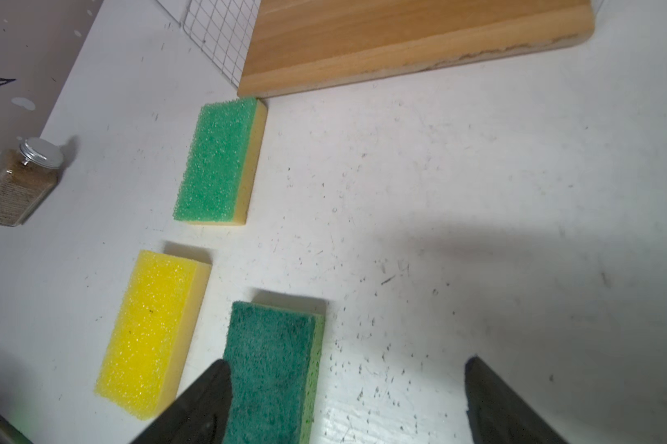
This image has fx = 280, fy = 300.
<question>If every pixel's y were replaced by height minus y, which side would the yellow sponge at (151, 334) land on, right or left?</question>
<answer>Left.</answer>
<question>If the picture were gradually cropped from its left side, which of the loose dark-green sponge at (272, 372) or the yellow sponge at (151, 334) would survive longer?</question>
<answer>The loose dark-green sponge.</answer>
